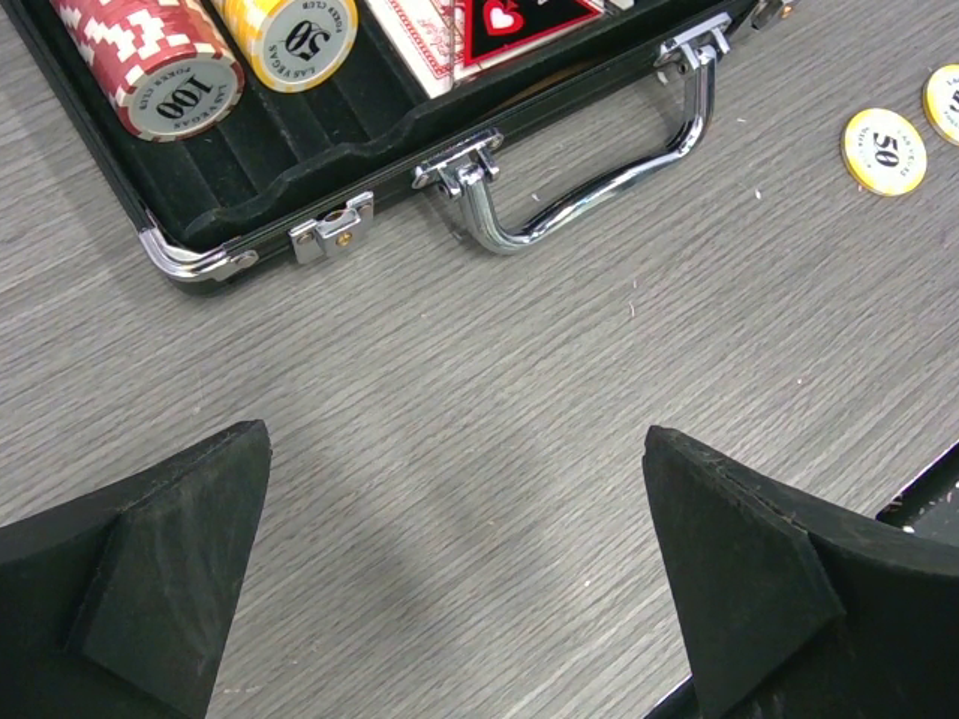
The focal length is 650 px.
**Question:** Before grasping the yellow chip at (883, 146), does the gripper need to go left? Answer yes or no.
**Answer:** No.

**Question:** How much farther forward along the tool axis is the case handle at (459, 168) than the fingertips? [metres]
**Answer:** 0.099 m in the pointing direction.

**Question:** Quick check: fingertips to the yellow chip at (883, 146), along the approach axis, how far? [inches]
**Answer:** About 6.6 in, forward only.

